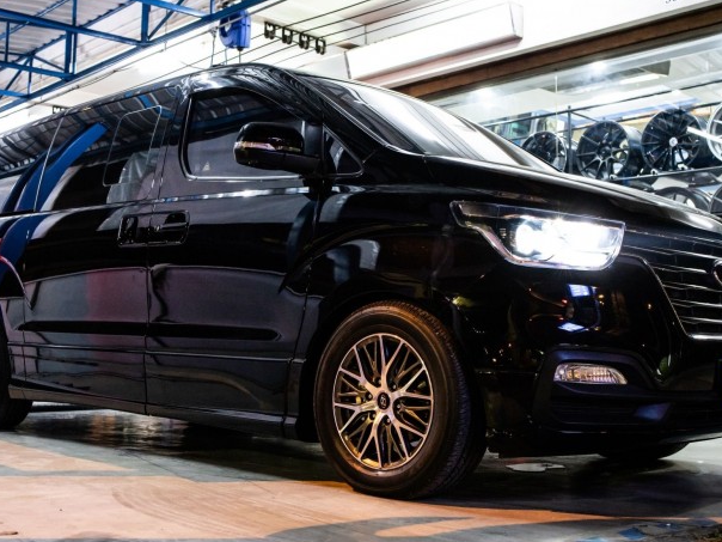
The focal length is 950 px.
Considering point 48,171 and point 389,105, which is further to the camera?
point 48,171

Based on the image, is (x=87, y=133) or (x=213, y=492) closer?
(x=213, y=492)

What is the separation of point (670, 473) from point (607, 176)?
22.5ft

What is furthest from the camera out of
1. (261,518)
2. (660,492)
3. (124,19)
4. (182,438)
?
(124,19)

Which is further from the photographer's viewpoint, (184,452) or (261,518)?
(184,452)

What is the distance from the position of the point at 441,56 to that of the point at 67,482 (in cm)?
773

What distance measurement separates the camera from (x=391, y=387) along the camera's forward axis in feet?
11.1

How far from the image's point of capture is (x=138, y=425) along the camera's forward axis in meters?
6.03

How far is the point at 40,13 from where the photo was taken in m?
14.0

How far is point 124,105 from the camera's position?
482 centimetres

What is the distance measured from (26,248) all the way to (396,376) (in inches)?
101

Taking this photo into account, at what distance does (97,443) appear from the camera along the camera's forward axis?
496cm

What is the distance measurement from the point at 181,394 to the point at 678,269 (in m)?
2.05

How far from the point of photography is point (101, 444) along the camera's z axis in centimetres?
492

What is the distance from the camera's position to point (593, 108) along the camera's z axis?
35.3 ft

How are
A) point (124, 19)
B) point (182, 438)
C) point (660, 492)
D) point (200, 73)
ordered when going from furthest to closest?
point (124, 19) → point (182, 438) → point (200, 73) → point (660, 492)

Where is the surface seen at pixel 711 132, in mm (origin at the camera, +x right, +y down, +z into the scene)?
(3580, -1416, 9813)

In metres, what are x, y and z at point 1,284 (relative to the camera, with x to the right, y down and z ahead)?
(-1.98, 0.07, 5.18)

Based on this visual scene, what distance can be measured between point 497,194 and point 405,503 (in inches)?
43.9

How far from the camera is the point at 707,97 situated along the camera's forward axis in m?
10.3

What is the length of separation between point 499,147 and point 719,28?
484 centimetres

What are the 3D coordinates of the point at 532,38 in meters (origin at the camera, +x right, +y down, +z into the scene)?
(1.72, -2.33, 9.59)

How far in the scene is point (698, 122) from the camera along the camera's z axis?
10346mm
